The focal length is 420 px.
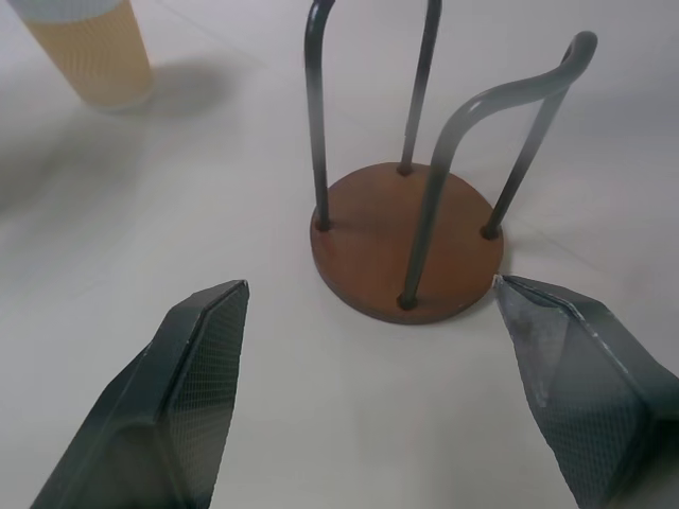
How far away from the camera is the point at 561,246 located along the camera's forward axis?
22.7cm

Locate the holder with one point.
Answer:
(408,239)

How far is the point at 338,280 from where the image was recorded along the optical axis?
20.7cm

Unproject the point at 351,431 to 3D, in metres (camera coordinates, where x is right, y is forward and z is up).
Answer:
(0.007, 0.161, -0.069)

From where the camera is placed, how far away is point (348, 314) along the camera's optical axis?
0.210m

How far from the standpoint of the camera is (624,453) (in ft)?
0.199

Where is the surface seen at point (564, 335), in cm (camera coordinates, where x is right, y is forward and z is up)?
(4.1, 7.4, -1.5)

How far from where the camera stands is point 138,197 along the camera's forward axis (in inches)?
10.23

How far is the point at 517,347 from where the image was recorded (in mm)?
93

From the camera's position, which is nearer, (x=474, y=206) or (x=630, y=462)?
(x=630, y=462)

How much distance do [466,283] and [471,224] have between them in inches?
1.52

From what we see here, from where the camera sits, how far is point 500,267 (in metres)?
0.216

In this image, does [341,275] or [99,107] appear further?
[99,107]

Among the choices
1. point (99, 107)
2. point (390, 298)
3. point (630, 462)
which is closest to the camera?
point (630, 462)

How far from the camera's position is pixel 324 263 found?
21.4cm

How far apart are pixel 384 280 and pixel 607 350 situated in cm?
14.3

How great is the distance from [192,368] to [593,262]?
224 mm

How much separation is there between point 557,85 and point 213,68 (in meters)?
0.300
